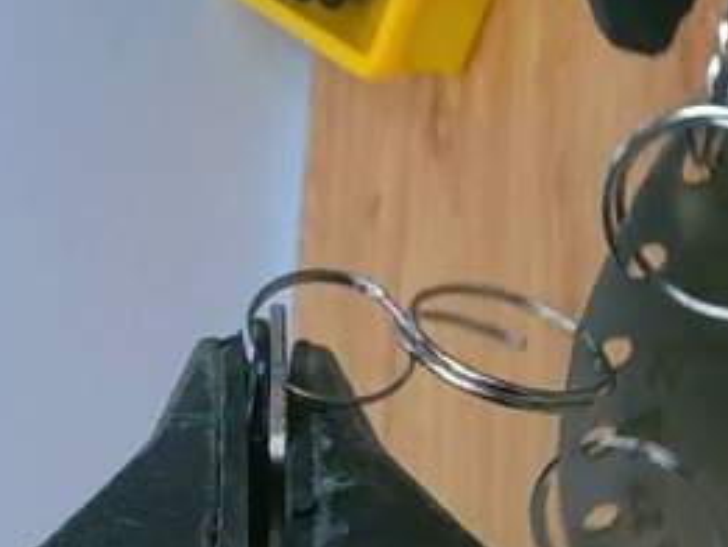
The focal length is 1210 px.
[request] Estimate how far from the lens the surface at (528,180) is.
[reply] Somewhere near 597 mm.
[request] how about the surface at (90,4), is it farther than 500 mm from the camera
Write 1 for yes and 0 for no.
[reply] 1
[request] Distance of the surface at (174,517) relative to the surface at (68,461)?
[reply] I get 654 mm.
[request] Estimate how far from the lens the surface at (369,154) is.
[reply] Roughly 727 mm.
[request] Between the surface at (670,520) and the surface at (369,154), what's the distance?
[reply] They're about 593 mm apart.
